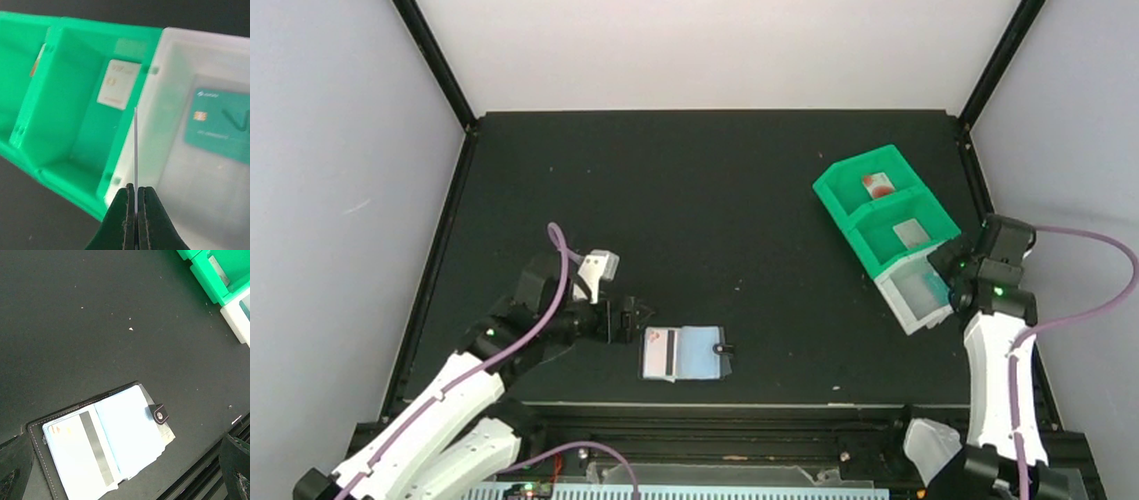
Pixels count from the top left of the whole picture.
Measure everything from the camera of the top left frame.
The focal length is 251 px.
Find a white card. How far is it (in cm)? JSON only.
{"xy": [119, 83], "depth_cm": 29.6}
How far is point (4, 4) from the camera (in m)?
0.466
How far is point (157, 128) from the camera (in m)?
0.206
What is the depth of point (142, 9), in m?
0.306
